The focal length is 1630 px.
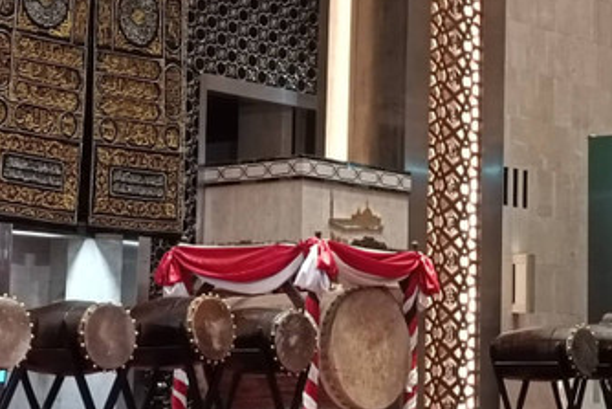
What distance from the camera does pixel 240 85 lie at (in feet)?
39.6

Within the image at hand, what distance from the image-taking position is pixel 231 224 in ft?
37.9

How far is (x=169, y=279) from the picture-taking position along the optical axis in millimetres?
9798

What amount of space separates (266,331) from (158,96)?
3.41 meters

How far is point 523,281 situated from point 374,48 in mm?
2399

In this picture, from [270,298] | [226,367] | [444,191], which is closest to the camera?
[226,367]

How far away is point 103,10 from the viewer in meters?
11.0

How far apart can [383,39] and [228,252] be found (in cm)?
386

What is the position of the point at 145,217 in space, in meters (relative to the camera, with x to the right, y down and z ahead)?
(-1.11, 0.09, 11.28)

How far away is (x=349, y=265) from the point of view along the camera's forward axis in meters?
9.48

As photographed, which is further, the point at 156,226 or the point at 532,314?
the point at 532,314

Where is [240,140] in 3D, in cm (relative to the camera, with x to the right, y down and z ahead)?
(-51, -50, 1275)

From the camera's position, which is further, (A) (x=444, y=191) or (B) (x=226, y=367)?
(A) (x=444, y=191)

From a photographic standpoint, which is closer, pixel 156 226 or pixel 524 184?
pixel 156 226

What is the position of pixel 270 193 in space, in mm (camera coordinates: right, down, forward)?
(-248, -76, 11287)

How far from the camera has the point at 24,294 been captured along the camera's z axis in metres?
11.8

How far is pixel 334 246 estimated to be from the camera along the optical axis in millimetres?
9348

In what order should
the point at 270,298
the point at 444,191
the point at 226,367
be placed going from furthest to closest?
the point at 444,191 → the point at 270,298 → the point at 226,367

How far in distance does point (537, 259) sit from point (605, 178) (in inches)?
38.1

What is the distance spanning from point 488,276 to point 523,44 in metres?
2.16

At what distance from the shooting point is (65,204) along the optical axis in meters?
10.8

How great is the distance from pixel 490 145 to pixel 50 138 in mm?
4388

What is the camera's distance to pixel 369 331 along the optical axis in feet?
32.1
